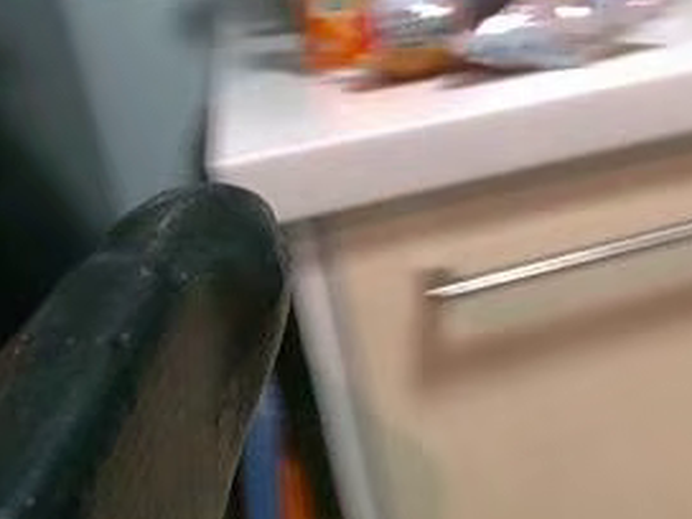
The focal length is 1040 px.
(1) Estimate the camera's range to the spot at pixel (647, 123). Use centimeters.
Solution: 51.6 cm.
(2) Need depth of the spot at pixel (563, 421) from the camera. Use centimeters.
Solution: Maybe 58.3 cm.
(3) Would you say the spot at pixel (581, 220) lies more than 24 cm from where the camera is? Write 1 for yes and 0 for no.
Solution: 1
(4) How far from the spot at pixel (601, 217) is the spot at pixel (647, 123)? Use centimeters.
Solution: Looks like 5.8 cm.
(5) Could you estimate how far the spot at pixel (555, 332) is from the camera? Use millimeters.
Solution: Somewhere near 562 mm.
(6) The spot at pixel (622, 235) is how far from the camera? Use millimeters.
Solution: 549 mm or so.
